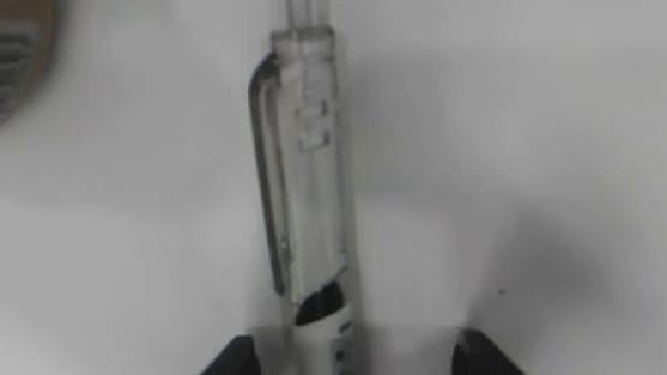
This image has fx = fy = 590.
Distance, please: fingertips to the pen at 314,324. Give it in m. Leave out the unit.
0.016

